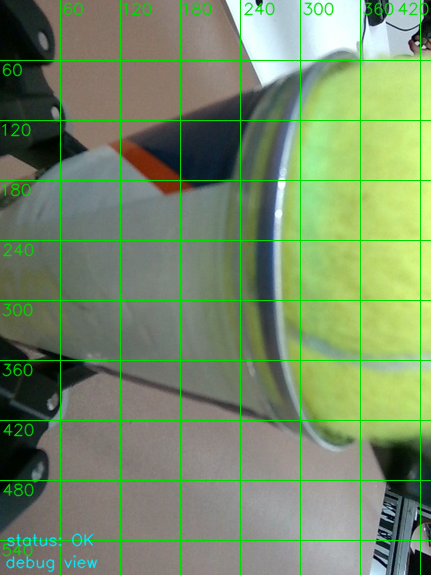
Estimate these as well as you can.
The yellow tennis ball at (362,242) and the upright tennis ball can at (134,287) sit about 47 millimeters from each other.
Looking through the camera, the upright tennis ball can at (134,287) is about 77 millimeters away.
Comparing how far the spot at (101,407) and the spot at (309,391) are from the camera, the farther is the spot at (101,407).
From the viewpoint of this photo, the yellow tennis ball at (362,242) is 54 millimeters away.
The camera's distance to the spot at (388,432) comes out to 63 millimeters.
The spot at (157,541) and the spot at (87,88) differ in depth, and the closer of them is the spot at (87,88).
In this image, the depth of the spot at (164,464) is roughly 321 millimeters.
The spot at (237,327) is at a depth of 65 millimeters.
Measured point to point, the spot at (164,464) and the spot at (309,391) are 299 millimeters apart.
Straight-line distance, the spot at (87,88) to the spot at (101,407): 235 millimeters.
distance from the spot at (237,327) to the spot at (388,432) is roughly 33 millimeters
